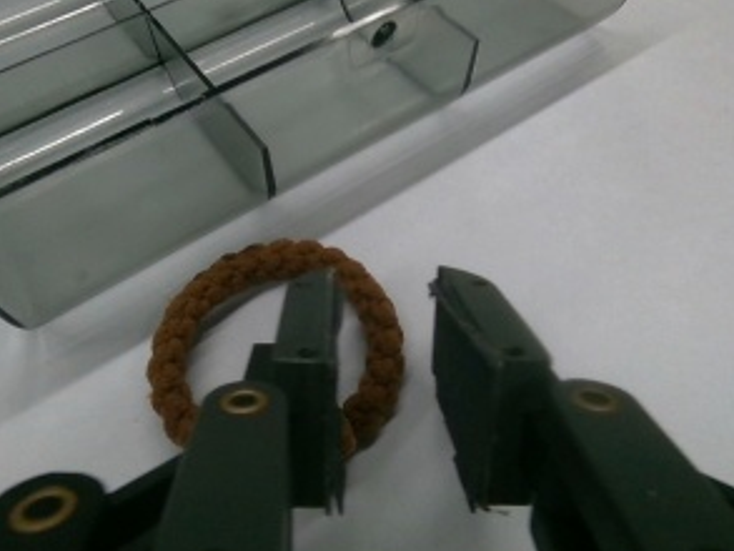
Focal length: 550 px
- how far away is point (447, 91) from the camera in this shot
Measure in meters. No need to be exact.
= 0.14
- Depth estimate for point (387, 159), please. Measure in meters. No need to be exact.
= 0.15
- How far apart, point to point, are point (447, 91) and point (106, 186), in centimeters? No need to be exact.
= 9
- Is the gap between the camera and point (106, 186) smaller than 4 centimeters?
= nope
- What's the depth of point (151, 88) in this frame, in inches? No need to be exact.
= 6
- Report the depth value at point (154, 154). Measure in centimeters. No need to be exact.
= 9
